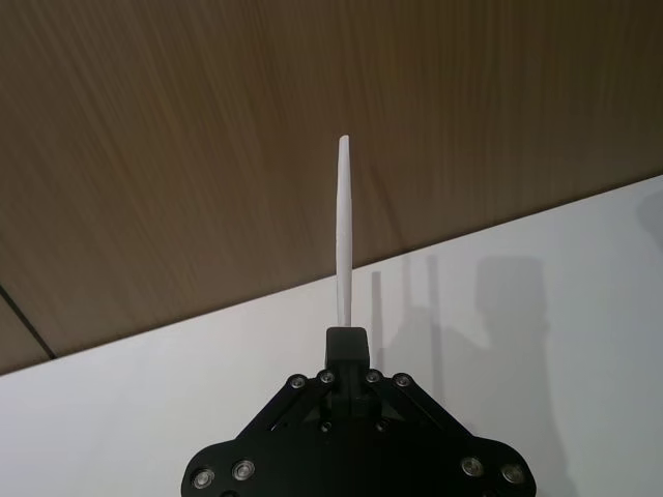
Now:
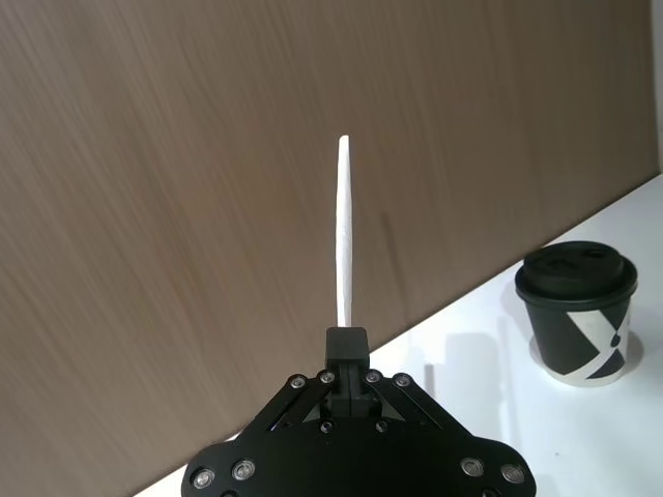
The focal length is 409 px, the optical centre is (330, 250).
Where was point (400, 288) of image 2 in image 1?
[510, 171]
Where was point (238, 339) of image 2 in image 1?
[311, 185]
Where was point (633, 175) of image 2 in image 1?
out of view
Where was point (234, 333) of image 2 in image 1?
[307, 178]
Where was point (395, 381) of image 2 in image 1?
on the gripper
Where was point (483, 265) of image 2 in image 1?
[619, 168]
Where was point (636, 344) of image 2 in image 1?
out of view
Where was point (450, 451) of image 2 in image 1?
on the gripper
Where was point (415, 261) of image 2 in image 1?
[540, 141]
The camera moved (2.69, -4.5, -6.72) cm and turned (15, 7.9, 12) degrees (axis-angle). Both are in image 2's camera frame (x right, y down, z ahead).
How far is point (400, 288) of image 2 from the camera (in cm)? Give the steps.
In image 1: (510, 171)
Lens distortion: small
Without the rotation = (510, 171) rotated by (-15, -7.9, -12) degrees = (435, 252)
Shift in y = 252 - 288 = -36 px
Pixels from centre = 252 - 250 = 2 px
Depth = (focal length * move down - pixels from centre * move ahead) / shift = (409 * (-4.5) - 2 * (-6.72)) / (-36) = (-1840.5 - (-13.44)) / (-36) = -1827.06 / (-36) = 50.8 cm
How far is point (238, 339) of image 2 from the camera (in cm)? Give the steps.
In image 1: (311, 185)
Lens distortion: small
Without the rotation = (311, 185) rotated by (-15, -7.9, -12) degrees = (252, 303)
Shift in y = 303 - 339 = -36 px
Pixels from centre = 303 - 250 = 53 px
Depth = (focal length * move down - pixels from centre * move ahead) / shift = (409 * (-4.5) - 53 * (-6.72)) / (-36) = (-1840.5 - (-356.16)) / (-36) = -1484.34 / (-36) = 41.2 cm
